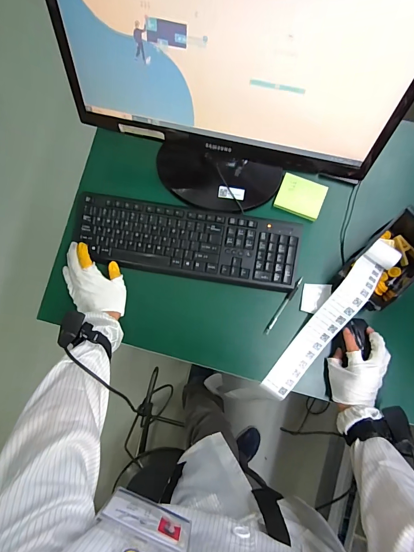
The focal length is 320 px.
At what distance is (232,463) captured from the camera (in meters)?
0.581

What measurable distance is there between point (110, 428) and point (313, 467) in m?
0.714

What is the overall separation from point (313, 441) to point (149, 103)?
110.3 cm

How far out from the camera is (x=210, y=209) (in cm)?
63.0

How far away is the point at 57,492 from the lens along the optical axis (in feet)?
0.875

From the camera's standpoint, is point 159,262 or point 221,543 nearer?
point 221,543

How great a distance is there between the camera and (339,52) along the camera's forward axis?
17.00 inches

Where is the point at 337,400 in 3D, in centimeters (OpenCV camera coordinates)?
(22.5, 21.8, 53.8)

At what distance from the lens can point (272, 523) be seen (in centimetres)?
40.0

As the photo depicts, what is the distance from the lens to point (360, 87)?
0.453 m

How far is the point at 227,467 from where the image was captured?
1.893ft

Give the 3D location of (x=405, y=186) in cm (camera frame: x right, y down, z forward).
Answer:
(38.5, -16.7, 66.4)

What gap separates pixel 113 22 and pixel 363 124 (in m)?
0.359

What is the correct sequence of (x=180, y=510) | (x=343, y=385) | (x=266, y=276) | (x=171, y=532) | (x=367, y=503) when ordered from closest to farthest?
1. (x=171, y=532)
2. (x=180, y=510)
3. (x=367, y=503)
4. (x=343, y=385)
5. (x=266, y=276)

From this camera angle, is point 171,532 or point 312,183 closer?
point 171,532

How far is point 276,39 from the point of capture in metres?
0.436

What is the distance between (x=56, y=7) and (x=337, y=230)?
542 mm

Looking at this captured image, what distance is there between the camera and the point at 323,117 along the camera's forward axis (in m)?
0.491

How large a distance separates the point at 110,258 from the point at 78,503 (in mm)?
410

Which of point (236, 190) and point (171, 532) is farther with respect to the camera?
point (236, 190)

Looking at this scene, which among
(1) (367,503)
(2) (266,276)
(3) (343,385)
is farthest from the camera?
(2) (266,276)

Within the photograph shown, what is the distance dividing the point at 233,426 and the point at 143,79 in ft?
3.449

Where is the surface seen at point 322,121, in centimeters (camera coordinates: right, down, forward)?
(16.3, -21.5, 49.5)
